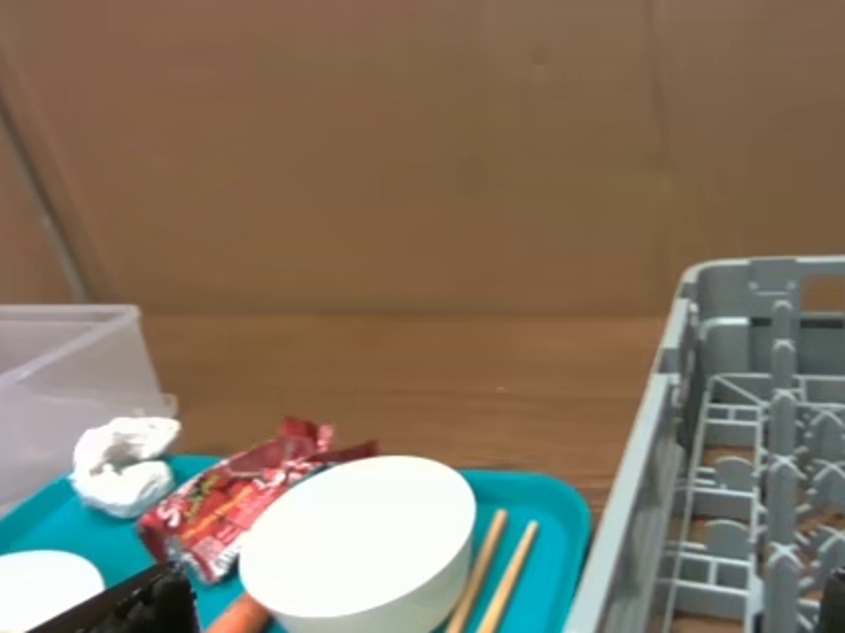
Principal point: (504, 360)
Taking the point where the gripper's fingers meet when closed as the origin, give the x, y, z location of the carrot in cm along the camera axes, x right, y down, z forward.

(-13.3, 10.0, 22.7)

